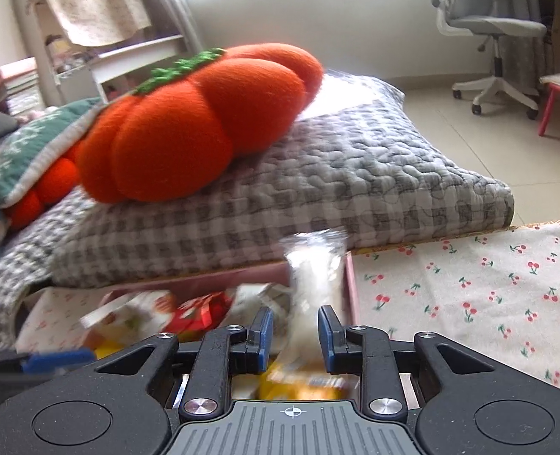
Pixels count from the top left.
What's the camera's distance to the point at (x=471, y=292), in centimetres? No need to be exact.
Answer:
23
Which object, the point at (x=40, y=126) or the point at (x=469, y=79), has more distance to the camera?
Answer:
point at (x=469, y=79)
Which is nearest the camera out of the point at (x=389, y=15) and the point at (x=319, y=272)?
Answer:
point at (x=319, y=272)
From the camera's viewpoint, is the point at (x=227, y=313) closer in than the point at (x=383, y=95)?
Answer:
Yes.
